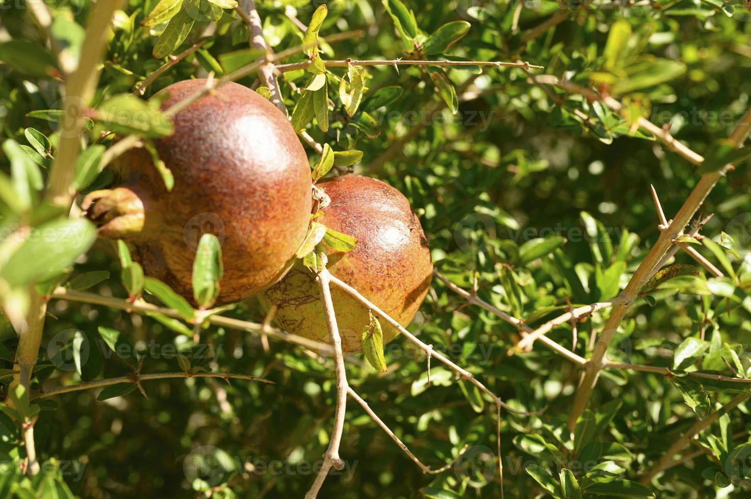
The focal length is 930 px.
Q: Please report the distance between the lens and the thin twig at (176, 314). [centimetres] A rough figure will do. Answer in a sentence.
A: The z-distance from the camera to the thin twig at (176, 314) is 35cm.
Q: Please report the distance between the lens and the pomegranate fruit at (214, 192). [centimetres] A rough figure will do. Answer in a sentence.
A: The z-distance from the camera to the pomegranate fruit at (214, 192) is 37cm.
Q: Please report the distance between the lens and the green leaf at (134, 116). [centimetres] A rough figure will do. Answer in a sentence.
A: The z-distance from the camera to the green leaf at (134, 116) is 33cm.
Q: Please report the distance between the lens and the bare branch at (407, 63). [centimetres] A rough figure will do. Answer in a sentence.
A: The z-distance from the camera to the bare branch at (407, 63) is 42cm.
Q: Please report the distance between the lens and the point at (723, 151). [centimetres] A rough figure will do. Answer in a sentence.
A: The z-distance from the camera to the point at (723, 151) is 36cm.
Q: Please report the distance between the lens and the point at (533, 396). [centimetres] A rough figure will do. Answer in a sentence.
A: The z-distance from the camera to the point at (533, 396) is 58cm.
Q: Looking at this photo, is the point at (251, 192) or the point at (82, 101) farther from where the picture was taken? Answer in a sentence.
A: From the camera's viewpoint, the farther of the point at (251, 192) and the point at (82, 101) is the point at (251, 192).
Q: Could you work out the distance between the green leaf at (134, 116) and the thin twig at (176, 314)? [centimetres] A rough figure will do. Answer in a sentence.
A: Going straight from the green leaf at (134, 116) to the thin twig at (176, 314) covers 7cm.
